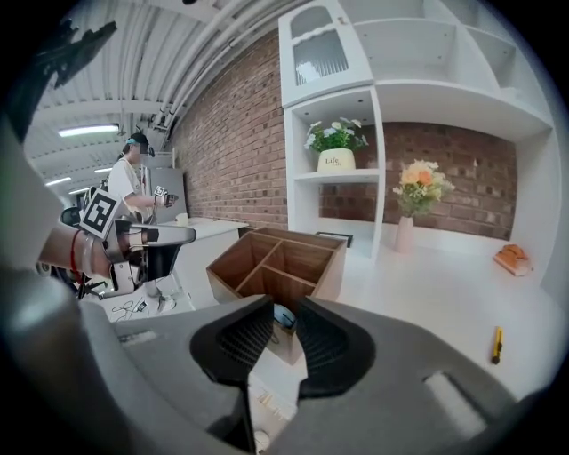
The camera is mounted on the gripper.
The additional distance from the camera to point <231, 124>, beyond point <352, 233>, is 422 mm.
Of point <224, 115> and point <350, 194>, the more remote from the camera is point <224, 115>.
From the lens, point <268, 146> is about 820 mm away.
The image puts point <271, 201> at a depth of 911 mm.
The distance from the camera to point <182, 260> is 684 mm.
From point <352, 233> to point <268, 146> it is 755 mm.
